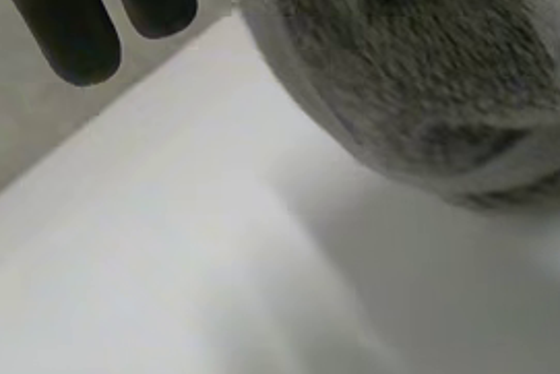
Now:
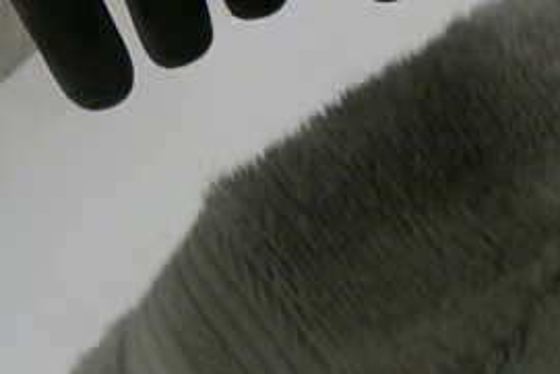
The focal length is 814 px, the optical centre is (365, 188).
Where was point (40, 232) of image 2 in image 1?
[287, 139]
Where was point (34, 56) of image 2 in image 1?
out of view
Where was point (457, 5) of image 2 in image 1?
out of view
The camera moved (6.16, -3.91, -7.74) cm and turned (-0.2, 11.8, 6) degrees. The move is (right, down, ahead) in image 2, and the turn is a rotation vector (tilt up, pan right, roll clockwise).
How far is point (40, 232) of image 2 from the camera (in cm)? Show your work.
Match in image 1: (287, 139)
Lens distortion: small
Corrected for the turn = (287, 139) rotated by (0.2, -11.8, -6) degrees = (107, 152)
Disparity in y = 152 - 232 = -80 px
Pixels from centre = 152 - 188 = -36 px
Depth = (focal length * move down - pixels from centre * move ahead) / disparity = (814 * (-3.91) - (-36) * (-7.74)) / (-80) = (-3182.74 - 278.64) / (-80) = -3461.38 / (-80) = 43.3 cm
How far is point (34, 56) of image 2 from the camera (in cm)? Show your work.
Match in image 1: out of view, so can't triangulate
Depth by eye ≈ 66.3 cm
